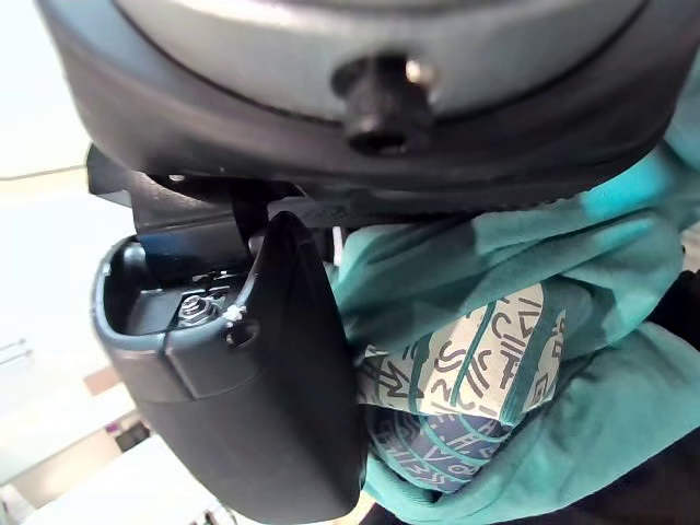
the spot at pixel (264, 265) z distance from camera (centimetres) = 5.6
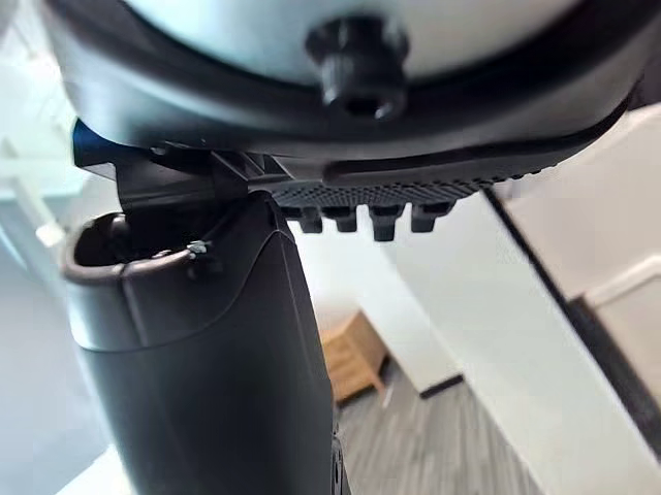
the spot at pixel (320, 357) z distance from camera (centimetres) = 8.2
